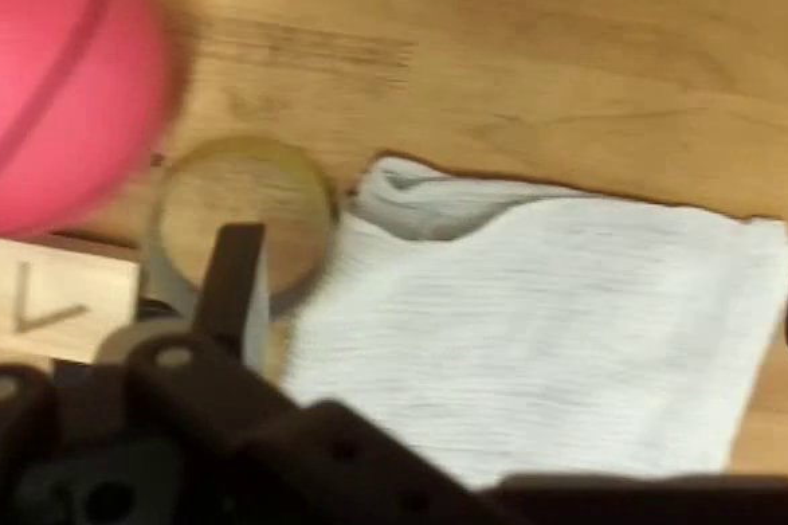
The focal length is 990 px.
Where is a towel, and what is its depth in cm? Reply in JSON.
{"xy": [559, 333], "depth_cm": 44.7}
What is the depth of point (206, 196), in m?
0.436
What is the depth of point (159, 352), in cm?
11.5
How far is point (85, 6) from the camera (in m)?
0.333
